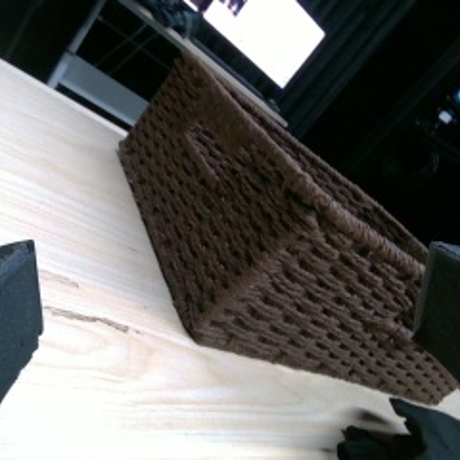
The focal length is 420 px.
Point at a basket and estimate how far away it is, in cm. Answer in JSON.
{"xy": [288, 259], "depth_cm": 24.1}
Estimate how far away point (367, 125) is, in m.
1.844
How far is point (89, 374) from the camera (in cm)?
19.8
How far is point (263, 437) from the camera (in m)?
0.244
